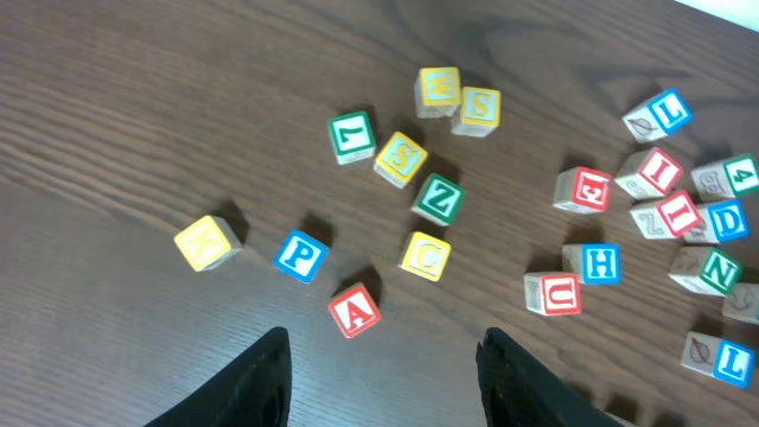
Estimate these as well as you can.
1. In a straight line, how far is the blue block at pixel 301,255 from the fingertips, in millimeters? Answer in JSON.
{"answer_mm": 194}
